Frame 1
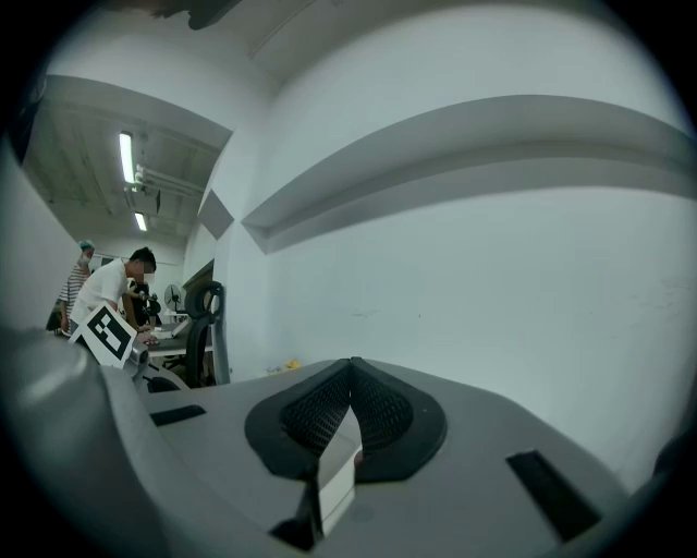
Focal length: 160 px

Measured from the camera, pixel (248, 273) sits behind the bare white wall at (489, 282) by 434 millimeters.
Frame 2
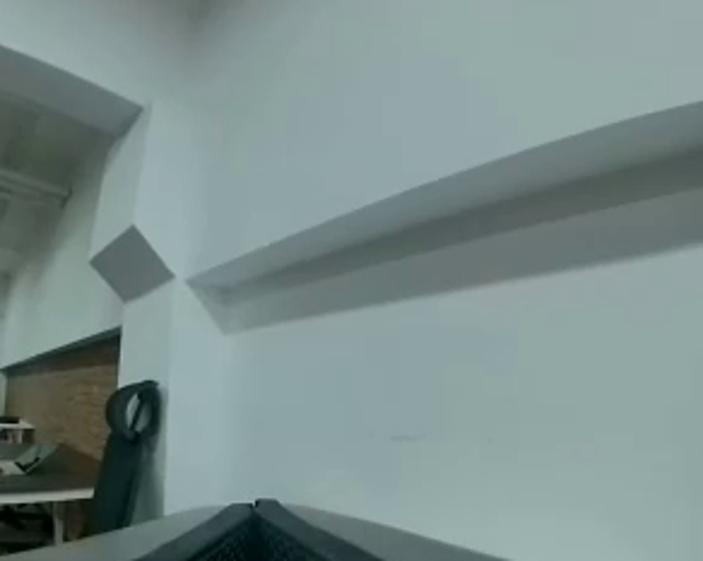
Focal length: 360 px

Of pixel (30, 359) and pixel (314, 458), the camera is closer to pixel (314, 458).
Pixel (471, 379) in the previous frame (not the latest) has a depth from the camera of 299 millimeters.
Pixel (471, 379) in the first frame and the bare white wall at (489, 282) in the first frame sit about 230 millimeters from each other.
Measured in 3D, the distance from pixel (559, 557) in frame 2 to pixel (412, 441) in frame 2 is 341 millimeters.
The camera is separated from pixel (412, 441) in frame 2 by 699 millimeters.
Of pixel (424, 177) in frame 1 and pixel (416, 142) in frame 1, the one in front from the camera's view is pixel (416, 142) in frame 1.
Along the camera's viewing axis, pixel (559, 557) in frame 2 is 504 millimeters out.
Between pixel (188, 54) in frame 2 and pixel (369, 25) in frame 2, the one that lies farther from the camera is pixel (188, 54) in frame 2.
